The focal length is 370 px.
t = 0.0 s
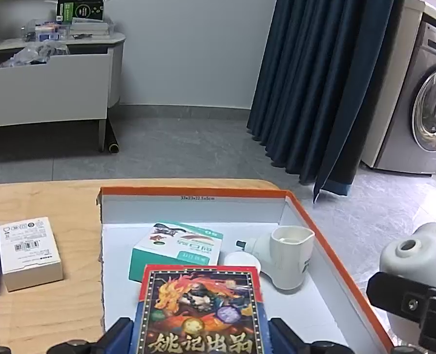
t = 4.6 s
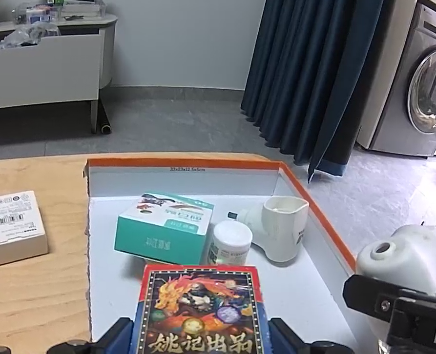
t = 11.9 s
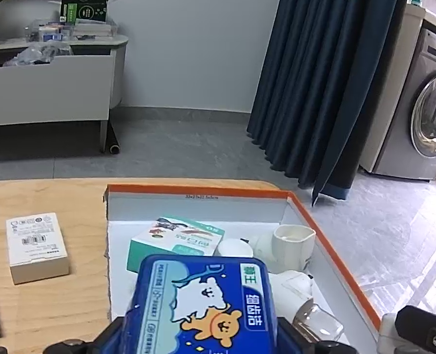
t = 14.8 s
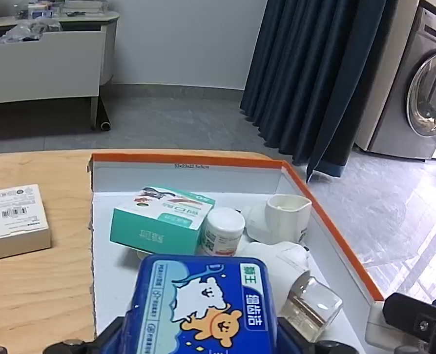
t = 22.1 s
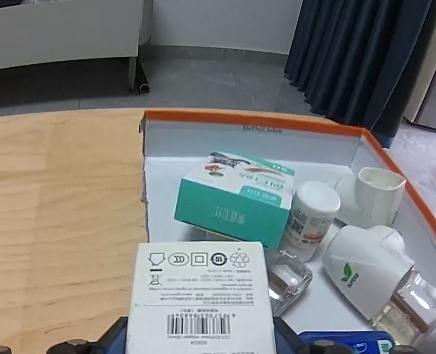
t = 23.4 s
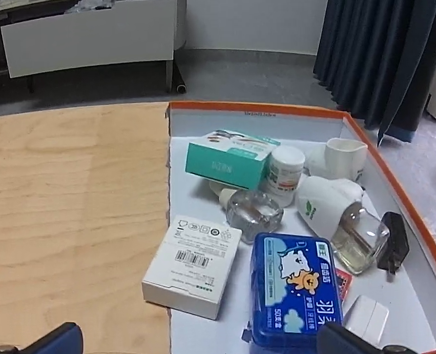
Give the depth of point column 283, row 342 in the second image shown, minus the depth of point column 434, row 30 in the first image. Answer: -1.30 meters.
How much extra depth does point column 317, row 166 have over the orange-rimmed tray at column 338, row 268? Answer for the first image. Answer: 1.06 meters.
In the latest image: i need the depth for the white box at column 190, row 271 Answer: 0.26 meters.
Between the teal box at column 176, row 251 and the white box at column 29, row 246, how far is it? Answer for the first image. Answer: 0.15 meters.
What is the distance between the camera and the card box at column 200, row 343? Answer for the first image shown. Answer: 0.13 meters.
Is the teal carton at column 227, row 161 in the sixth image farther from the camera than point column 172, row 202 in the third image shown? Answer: No.
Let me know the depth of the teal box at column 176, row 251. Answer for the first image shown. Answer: 0.29 meters.
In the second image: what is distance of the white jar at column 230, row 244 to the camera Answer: 0.28 meters.
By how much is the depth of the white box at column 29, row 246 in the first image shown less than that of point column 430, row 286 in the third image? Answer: 0.76 meters.
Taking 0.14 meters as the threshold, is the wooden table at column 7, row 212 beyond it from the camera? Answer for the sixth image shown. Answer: Yes.
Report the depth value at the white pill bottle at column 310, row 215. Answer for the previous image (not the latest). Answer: 0.24 meters.
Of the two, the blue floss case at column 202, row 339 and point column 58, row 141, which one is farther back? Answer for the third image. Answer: Point column 58, row 141.
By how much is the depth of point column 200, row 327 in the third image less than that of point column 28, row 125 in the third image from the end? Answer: 1.21 meters.
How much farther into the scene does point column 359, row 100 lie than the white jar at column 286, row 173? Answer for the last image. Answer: 1.06 meters.
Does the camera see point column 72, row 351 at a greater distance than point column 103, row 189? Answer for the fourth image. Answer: No.
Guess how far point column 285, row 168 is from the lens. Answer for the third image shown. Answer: 1.56 meters.
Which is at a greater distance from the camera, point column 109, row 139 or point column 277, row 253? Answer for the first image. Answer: Point column 109, row 139.
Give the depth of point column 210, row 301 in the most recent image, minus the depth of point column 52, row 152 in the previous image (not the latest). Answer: -0.09 meters.
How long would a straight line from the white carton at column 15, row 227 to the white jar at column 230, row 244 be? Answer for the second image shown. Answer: 0.20 meters.
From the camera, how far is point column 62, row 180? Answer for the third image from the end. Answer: 0.41 meters.
